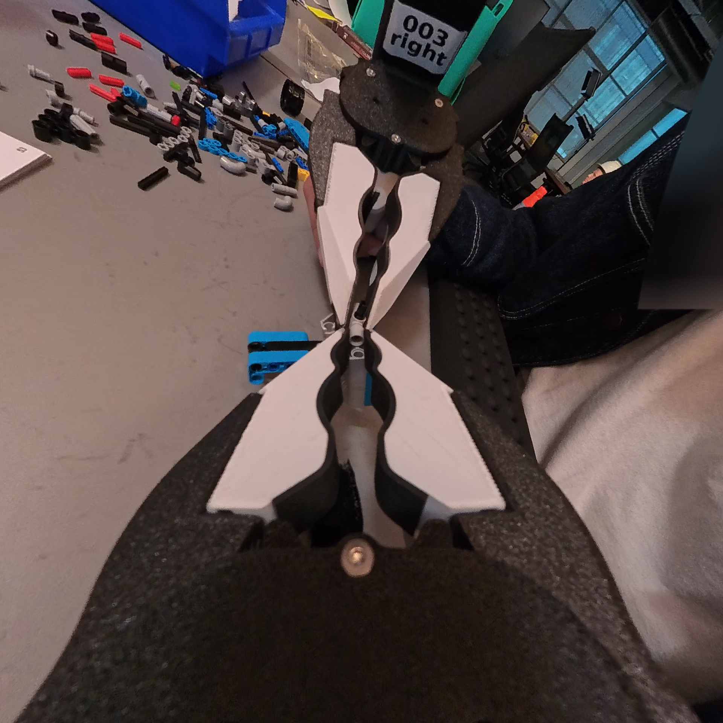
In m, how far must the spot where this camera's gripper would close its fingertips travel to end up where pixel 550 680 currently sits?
0.13

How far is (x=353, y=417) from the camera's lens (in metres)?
0.20

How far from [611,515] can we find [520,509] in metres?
0.26

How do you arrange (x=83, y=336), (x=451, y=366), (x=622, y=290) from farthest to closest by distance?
1. (x=622, y=290)
2. (x=451, y=366)
3. (x=83, y=336)

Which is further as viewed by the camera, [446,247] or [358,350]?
[446,247]

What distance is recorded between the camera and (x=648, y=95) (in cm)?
445.8

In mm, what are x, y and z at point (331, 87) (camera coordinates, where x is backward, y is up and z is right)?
(-476, 430, -46)

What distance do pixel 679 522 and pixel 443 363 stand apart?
0.19 m

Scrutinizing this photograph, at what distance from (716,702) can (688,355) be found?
211 mm

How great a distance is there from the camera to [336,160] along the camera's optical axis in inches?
6.41

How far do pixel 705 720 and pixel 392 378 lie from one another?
0.854 ft

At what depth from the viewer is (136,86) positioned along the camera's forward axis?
25.5cm

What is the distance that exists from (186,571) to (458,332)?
0.28m

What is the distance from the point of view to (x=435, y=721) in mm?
37

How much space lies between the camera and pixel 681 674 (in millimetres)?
191

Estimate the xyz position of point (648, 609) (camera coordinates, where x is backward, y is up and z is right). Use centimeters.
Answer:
(-21.1, -17.3, 20.0)

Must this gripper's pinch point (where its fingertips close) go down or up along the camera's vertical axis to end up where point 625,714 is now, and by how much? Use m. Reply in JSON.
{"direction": "down", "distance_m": 0.058}

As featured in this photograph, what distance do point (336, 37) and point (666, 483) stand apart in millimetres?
1168

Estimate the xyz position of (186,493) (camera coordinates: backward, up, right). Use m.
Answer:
(-0.065, -0.029, -0.038)

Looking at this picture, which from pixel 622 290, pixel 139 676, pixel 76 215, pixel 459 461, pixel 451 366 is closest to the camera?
pixel 139 676

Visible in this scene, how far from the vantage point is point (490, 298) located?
0.38 m

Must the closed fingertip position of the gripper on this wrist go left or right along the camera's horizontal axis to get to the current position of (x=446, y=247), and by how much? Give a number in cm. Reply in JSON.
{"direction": "right", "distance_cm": 8.4}

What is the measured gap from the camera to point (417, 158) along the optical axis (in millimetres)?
178

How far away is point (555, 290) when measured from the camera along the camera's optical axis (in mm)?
325

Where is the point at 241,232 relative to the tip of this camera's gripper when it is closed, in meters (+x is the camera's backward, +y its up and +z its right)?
(-0.079, 0.084, -0.092)

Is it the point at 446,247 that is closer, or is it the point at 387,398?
the point at 387,398

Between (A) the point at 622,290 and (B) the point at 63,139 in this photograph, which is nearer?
(B) the point at 63,139
